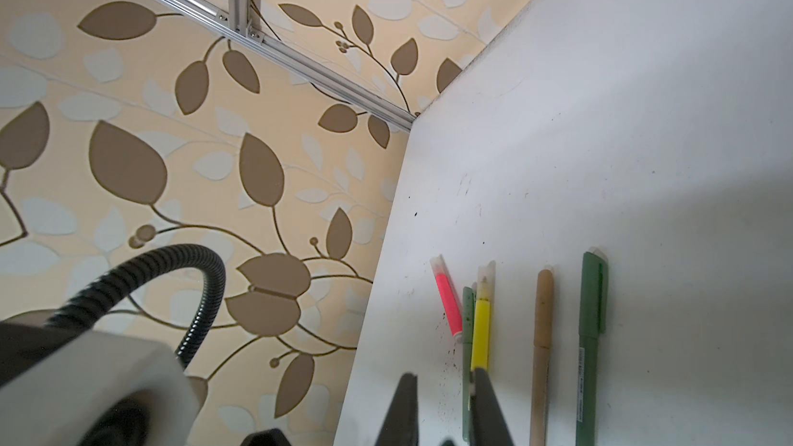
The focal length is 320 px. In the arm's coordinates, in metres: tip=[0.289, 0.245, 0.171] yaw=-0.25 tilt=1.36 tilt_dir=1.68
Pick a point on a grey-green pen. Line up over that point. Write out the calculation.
Grey-green pen: pixel (467, 321)
Spot straight below the gripper: (717, 438)
Error right in the image ~ -0.186 m
Error up in the image ~ 0.115 m
Image right, in the arm's axes = (cos(yaw), sin(yaw)) = (cos(-0.25), sin(-0.25)) = (0.969, -0.247)
Image up, in the arm's axes = (-sin(yaw), cos(yaw)) = (0.247, 0.969)
Move = error right * image right + error up * image up = -0.186 * (0.969, -0.247) + 0.115 * (0.247, 0.969) = (-0.152, 0.157) m
New position = tip + move = (0.289, 0.245) + (-0.152, 0.157) = (0.137, 0.402) m
Length of the move = sqrt((-0.152)**2 + 0.157**2) = 0.219 m
Lined up already (within 0.02 m)? 0.219 >= 0.02, so no
